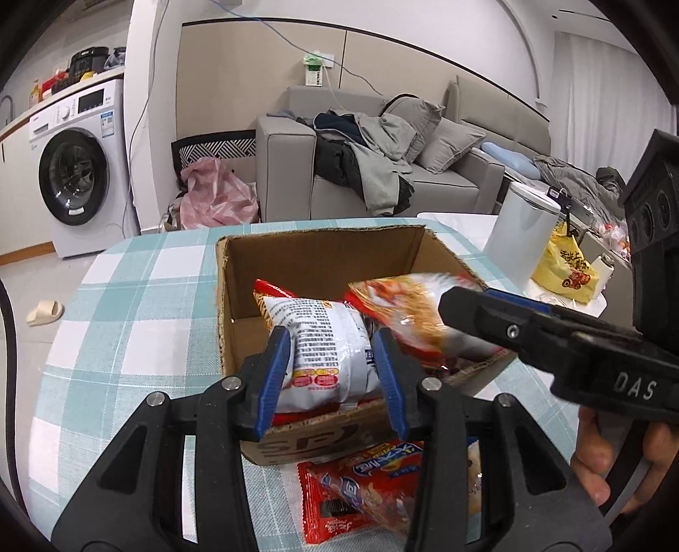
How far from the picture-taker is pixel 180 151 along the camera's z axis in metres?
1.659

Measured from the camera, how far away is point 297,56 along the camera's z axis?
1605 mm

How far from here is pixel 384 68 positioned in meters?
1.821

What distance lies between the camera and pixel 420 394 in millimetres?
76

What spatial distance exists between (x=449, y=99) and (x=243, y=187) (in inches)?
86.57

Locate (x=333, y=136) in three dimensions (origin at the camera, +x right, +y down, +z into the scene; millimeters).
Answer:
(2, -756, 1394)

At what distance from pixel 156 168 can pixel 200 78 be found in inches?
35.96

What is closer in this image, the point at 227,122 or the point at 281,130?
the point at 281,130

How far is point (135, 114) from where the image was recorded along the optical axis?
930 mm

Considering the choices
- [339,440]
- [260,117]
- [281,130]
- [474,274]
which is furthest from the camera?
[260,117]

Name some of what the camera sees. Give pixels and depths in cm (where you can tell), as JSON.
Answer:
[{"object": "white bin", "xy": [521, 228], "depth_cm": 55.9}, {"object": "tablecloth", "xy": [140, 297], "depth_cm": 33.1}, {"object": "open cardboard box", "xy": [323, 249], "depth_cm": 29.2}, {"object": "white noodle packet", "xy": [326, 339], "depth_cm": 16.1}, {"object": "yellow bag", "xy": [568, 271]}]

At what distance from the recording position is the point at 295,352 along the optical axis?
0.504 feet

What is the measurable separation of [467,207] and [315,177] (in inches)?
46.98

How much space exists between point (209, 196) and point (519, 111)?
3.686 metres

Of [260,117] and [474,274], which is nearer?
[474,274]

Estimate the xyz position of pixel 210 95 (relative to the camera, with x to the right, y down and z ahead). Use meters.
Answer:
(-0.982, -1.368, 1.592)

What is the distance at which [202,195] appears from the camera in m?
1.706

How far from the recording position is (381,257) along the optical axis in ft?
1.061
